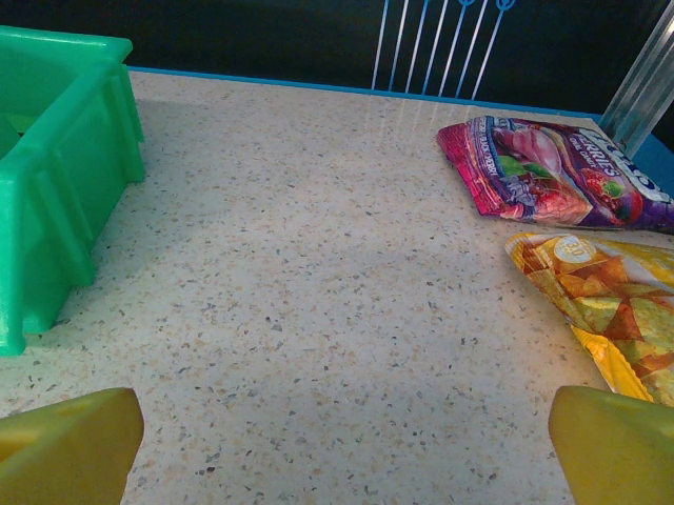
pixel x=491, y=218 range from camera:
28.6 cm
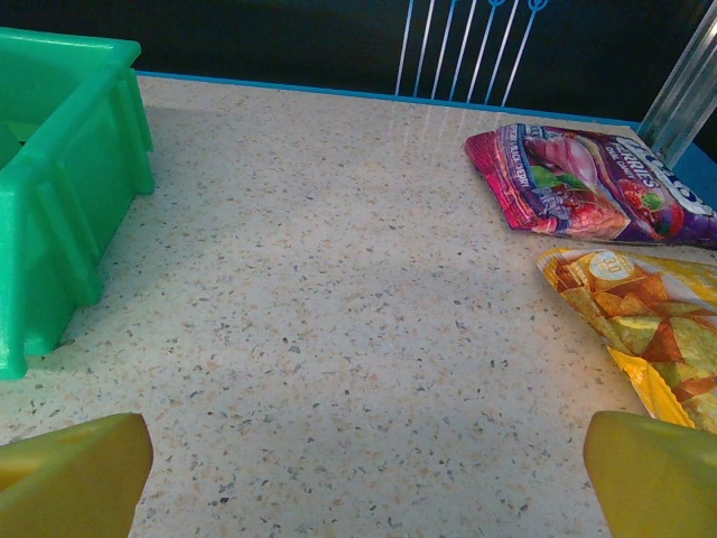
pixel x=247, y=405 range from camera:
18.3 cm
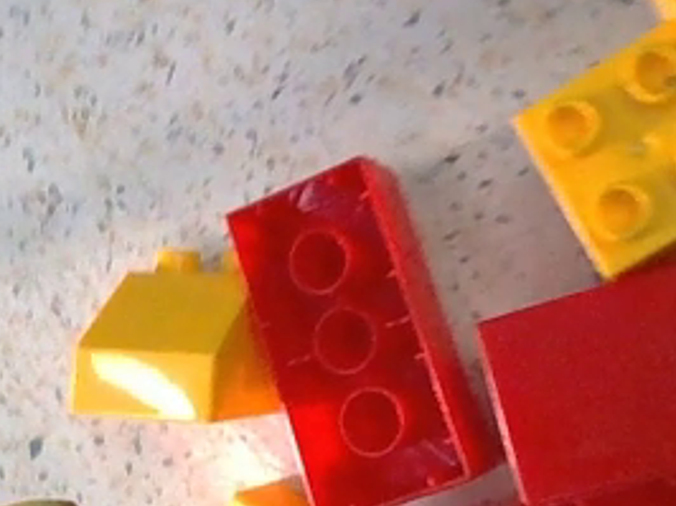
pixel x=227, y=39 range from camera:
23.1 cm
